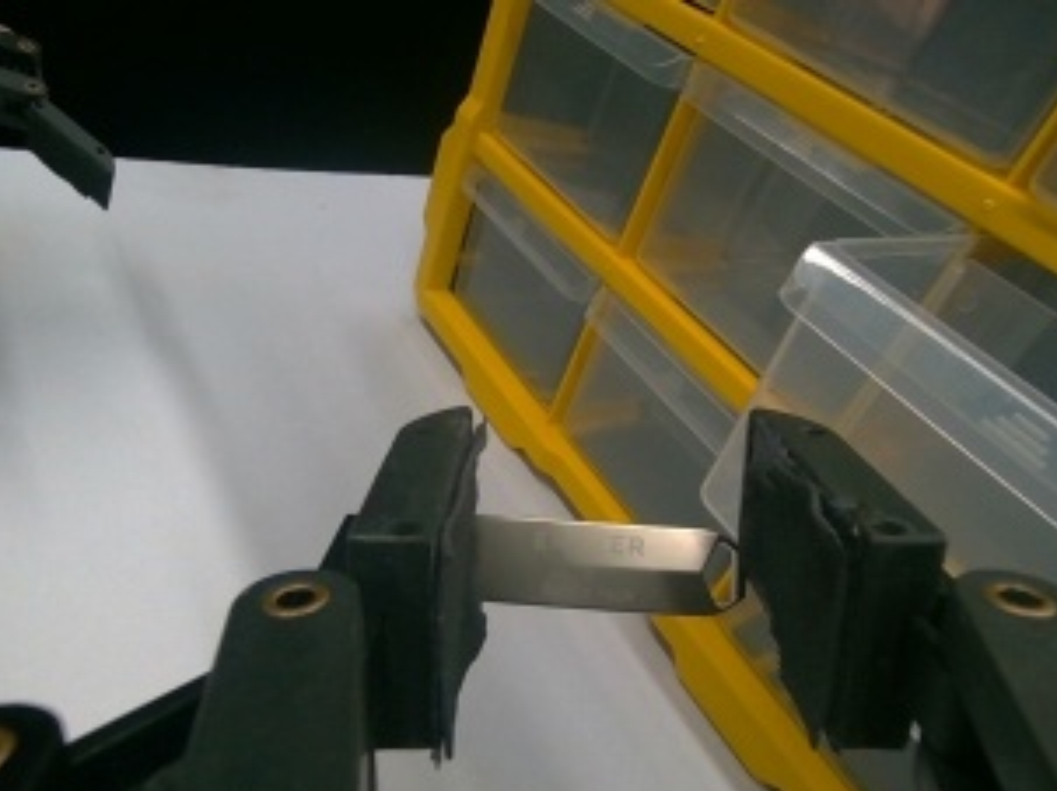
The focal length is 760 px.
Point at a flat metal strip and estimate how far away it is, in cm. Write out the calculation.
Position in the image: (600, 565)
Edge pixels: (601, 611), (606, 523)
Span in pixels = √((606 - 601)² + (611 - 523)²) = 88 px
True span ≈ 1.1 cm
Depth = focal length × true span / span in pixels = 760 × 1.1 / 88 = 9.5 cm
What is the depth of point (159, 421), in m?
0.334
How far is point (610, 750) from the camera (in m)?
0.280
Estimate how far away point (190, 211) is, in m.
0.469
